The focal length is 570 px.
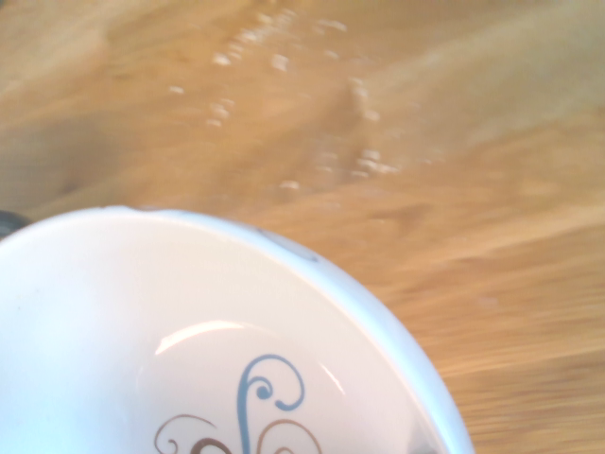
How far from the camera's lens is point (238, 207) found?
310 mm

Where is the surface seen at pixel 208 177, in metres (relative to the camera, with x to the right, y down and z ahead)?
(-0.053, -0.025, 0.319)

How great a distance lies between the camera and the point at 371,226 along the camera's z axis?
27.8cm

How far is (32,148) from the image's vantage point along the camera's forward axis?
37.7 centimetres

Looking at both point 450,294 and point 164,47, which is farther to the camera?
point 164,47

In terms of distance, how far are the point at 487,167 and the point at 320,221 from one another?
83 millimetres

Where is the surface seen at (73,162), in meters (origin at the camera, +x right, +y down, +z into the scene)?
(-0.144, -0.037, 0.362)

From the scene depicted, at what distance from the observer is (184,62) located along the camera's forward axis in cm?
33.3

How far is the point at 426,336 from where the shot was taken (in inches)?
10.35

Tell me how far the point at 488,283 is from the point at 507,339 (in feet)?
0.081

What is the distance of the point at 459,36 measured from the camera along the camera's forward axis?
27.0 centimetres

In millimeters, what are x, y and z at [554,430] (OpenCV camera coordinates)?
(103, 86, 238)

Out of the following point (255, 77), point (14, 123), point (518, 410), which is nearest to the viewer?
point (518, 410)

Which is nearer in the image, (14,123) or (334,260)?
(334,260)

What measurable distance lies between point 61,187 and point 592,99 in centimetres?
30.0

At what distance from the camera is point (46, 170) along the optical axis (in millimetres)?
370

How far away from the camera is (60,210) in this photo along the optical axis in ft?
1.187

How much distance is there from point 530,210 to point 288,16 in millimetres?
160

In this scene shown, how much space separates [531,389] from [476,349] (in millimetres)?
26

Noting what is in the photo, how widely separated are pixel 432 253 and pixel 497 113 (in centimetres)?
6.9

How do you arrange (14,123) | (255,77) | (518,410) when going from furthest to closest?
(14,123), (255,77), (518,410)

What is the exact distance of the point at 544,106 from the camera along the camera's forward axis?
9.90 inches

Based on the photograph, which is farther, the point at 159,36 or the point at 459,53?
the point at 159,36
